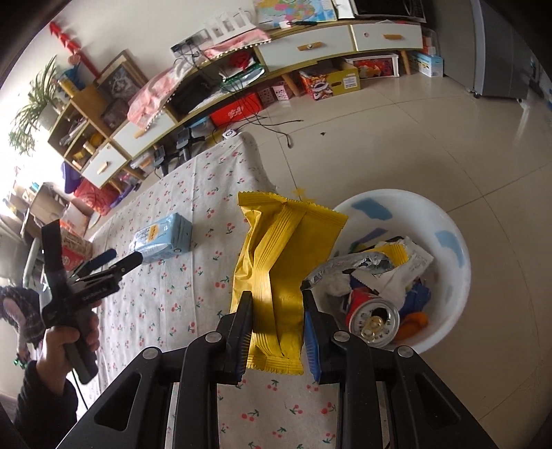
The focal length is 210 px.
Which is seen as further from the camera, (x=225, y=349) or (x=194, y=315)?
(x=194, y=315)

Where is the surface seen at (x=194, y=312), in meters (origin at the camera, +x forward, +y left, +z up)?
(0.231, 0.099, -0.082)

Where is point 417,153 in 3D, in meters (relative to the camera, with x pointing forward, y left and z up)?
(0.572, -0.485, 0.310)

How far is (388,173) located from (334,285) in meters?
0.508

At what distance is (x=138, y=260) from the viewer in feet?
0.750

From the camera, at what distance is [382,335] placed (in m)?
0.164

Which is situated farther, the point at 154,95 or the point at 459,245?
the point at 154,95

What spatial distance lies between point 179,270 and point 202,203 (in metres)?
0.108

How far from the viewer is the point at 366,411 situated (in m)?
0.042

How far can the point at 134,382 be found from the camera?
5.0 centimetres

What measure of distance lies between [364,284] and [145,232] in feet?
1.027

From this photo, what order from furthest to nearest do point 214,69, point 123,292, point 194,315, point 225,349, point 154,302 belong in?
point 214,69
point 123,292
point 154,302
point 194,315
point 225,349

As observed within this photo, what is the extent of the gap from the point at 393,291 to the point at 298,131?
794 millimetres

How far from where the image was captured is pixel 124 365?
0.773ft

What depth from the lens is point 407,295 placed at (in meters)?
0.221

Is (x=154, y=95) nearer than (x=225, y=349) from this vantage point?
No

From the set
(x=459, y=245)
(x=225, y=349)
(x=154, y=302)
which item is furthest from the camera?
(x=154, y=302)

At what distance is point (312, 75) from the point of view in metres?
0.802

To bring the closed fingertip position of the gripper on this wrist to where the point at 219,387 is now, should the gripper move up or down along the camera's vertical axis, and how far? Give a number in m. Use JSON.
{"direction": "down", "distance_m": 0.113}

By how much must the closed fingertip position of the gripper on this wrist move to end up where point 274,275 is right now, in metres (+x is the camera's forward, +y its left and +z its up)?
(-0.016, 0.003, 0.019)

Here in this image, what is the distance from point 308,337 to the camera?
0.287 ft

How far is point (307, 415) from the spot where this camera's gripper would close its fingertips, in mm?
124

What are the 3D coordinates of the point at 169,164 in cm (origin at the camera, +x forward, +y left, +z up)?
(110.0, 64.7, 47.1)

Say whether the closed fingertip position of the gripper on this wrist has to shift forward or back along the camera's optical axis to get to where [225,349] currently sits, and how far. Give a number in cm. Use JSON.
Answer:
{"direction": "back", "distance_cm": 5.5}

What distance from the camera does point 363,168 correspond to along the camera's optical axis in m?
0.619

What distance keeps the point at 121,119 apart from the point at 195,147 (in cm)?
53.1

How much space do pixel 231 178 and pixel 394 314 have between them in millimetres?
289
